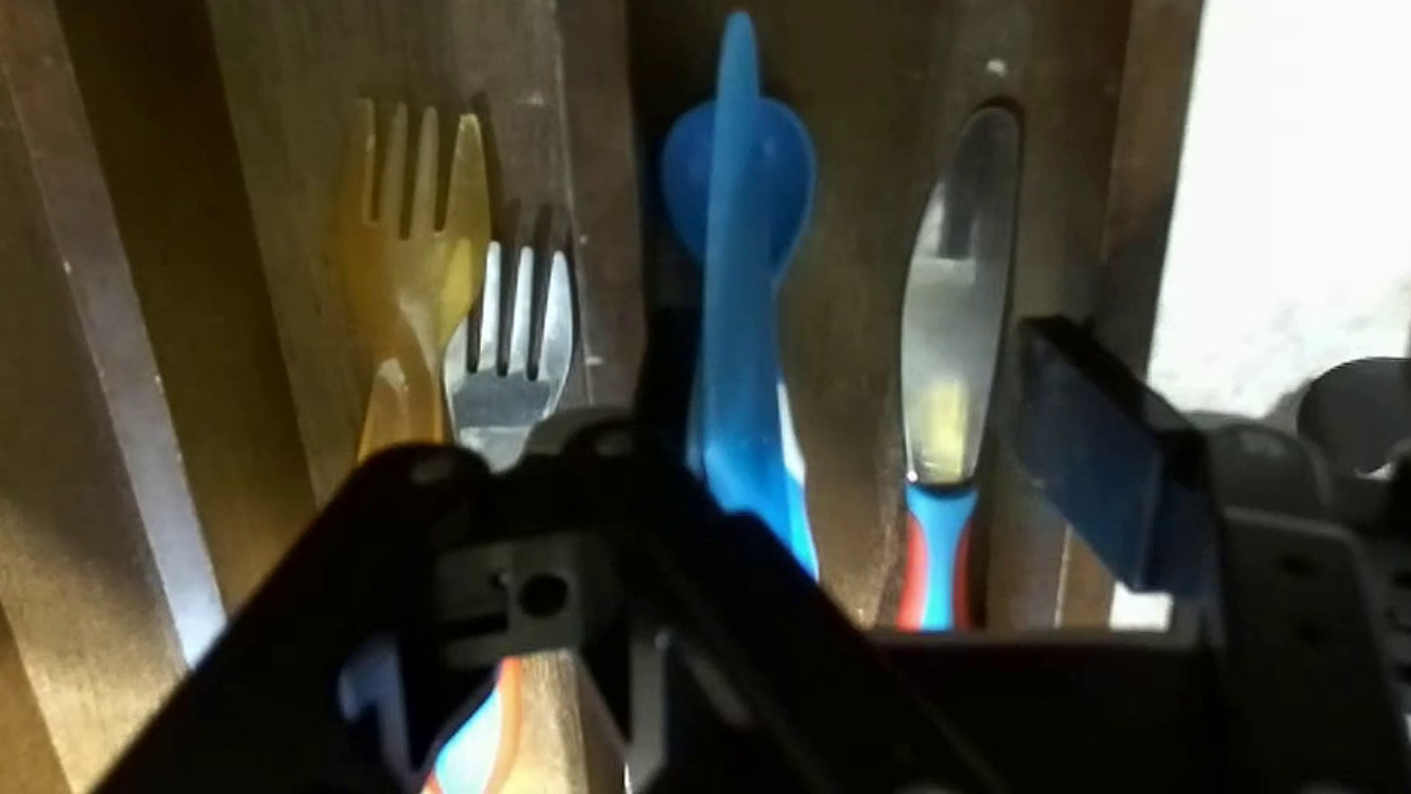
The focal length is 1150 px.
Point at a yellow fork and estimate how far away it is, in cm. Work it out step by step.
Location: (407, 241)
Edges: (344, 277), (477, 292)
Size in the image = √((477 - 344)² + (292 - 277)²) = 134 px
Real size ≈ 2.4 cm
Distance = focal length × real size / size in the image = 1150 × 2.4 / 134 = 20.6 cm
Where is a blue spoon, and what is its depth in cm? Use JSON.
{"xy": [736, 147], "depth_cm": 17.3}
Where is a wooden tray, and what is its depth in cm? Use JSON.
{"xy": [24, 33], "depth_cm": 14.5}
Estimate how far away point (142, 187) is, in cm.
16.4
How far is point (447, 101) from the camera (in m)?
0.190
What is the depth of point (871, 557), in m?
0.218
